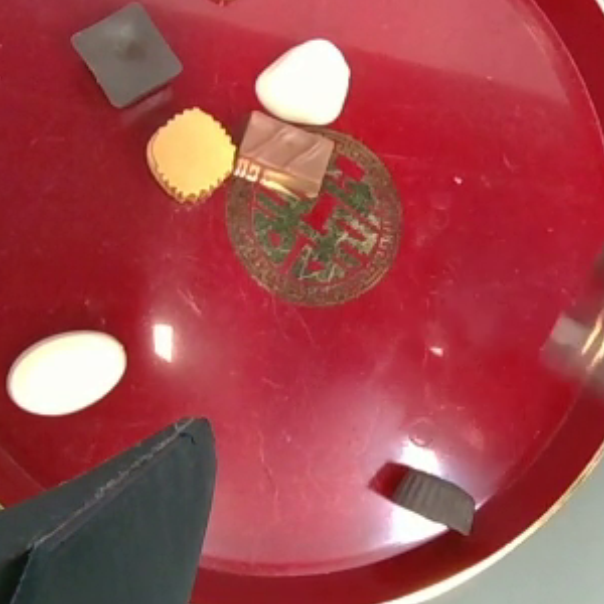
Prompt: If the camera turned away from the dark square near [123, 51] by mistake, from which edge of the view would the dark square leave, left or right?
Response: left

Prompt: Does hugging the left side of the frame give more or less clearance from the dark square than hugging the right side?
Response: less

